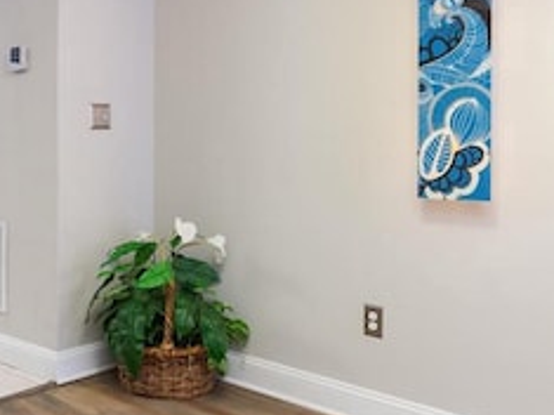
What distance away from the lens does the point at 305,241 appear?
3299mm

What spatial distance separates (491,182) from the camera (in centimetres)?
273

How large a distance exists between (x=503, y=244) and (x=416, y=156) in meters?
0.46

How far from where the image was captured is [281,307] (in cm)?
341

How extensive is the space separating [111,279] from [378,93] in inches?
63.6

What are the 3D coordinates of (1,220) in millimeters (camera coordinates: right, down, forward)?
(-1492, 65, 3769)

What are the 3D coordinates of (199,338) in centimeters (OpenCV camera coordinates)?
(-38, 61, 349)

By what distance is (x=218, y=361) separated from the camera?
337 cm

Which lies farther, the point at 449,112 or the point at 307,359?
the point at 307,359

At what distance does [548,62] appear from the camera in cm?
258

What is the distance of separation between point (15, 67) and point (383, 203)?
1999mm

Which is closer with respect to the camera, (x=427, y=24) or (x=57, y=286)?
(x=427, y=24)

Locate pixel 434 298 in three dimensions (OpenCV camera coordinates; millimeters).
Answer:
(599, 339, 2925)

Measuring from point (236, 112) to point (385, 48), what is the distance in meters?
0.84

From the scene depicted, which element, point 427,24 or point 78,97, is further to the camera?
point 78,97

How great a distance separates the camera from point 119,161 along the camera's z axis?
12.1ft

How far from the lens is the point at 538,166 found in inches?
104

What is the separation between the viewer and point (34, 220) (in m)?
3.58

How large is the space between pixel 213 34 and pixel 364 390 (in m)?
1.79

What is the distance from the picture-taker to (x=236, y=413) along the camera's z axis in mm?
3239

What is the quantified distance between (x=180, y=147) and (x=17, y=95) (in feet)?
2.94
